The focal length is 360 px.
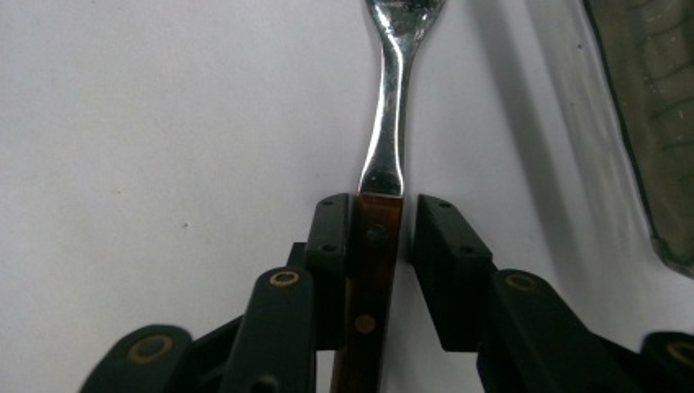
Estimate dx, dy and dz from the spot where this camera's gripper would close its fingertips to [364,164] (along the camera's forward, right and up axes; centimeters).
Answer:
(-2.1, -0.4, 1.5)

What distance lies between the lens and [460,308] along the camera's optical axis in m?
0.07

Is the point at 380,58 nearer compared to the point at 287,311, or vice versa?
the point at 287,311

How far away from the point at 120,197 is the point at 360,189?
0.07 m

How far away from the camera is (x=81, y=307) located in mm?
105

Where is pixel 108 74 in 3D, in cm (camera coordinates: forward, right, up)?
(9.4, -6.4, 3.3)

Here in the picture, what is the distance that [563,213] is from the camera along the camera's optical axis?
0.341 feet

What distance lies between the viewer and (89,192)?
0.10 meters

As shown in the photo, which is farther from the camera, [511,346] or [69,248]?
[69,248]

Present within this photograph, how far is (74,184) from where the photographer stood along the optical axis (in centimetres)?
9.9

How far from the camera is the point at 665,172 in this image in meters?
0.09

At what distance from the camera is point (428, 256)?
8.1cm

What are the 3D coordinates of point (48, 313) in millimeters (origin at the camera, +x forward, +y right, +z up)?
(105, -89, -35)

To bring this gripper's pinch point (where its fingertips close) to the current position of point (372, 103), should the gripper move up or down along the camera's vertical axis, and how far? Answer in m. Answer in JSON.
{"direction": "up", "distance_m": 0.032}

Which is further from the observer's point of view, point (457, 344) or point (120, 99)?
point (120, 99)

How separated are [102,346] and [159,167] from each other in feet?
0.19

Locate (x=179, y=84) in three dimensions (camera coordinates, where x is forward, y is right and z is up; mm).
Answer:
(95, -45, 30)

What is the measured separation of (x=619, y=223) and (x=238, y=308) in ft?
0.38

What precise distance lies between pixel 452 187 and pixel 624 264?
59 mm

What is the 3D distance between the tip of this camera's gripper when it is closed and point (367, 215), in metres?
0.03

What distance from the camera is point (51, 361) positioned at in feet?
0.35

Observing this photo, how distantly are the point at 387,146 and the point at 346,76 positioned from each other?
2.2 cm

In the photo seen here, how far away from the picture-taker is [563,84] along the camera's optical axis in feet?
0.32

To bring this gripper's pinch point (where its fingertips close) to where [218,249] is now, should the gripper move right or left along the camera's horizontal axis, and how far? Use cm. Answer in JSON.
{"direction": "left", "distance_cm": 4.6}

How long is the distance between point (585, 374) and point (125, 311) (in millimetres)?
115
